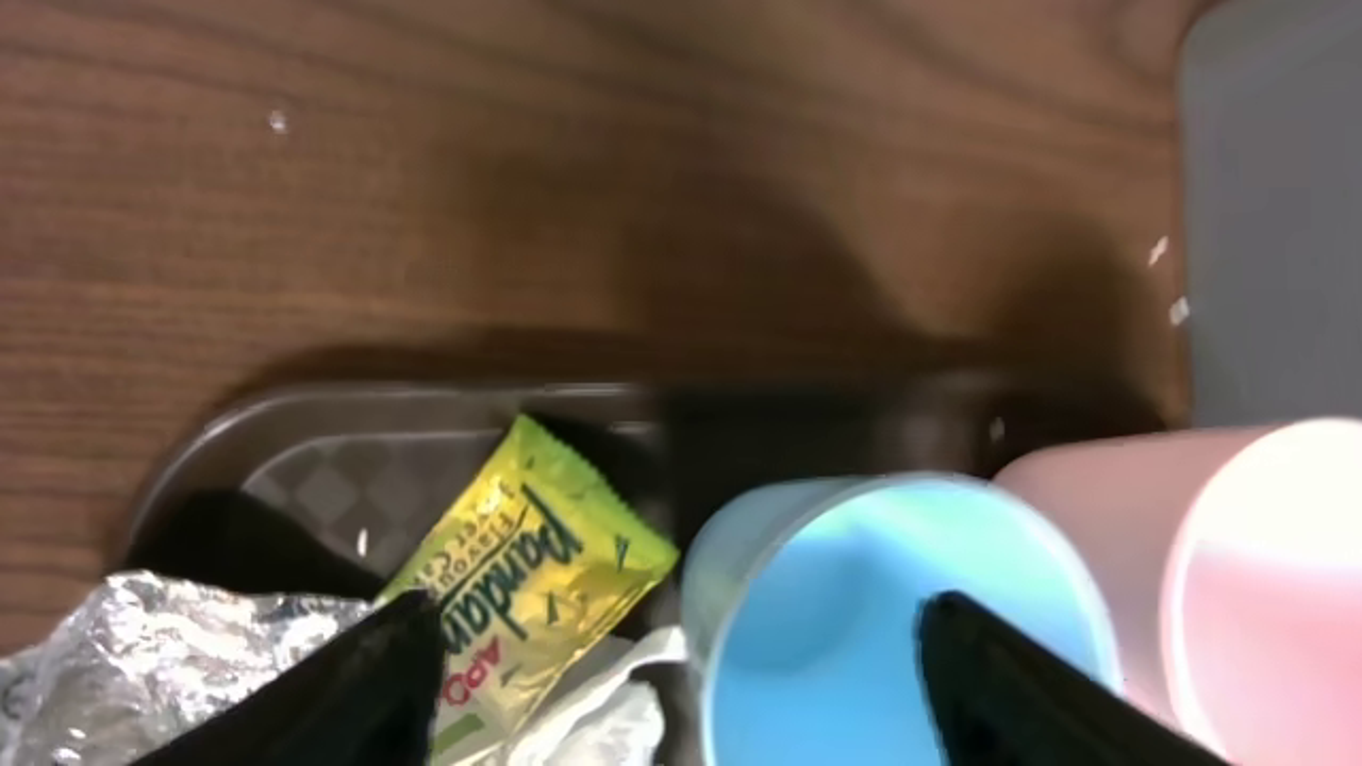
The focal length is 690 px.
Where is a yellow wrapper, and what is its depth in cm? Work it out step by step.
Pixel: (533, 579)
Edges: (427, 534), (567, 668)
Apparent span = √((567 − 427)² + (668 − 534)²) = 194 px
Real span ≈ 5.0 cm
Distance = focal length × real span ÷ apparent span = 690 × 5.0 ÷ 194 = 17.8 cm
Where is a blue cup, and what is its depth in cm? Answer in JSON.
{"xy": [894, 626], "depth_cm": 17.4}
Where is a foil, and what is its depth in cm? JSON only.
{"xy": [173, 660], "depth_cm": 14.9}
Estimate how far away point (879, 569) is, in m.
0.184
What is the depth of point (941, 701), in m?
0.090
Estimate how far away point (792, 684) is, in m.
0.182
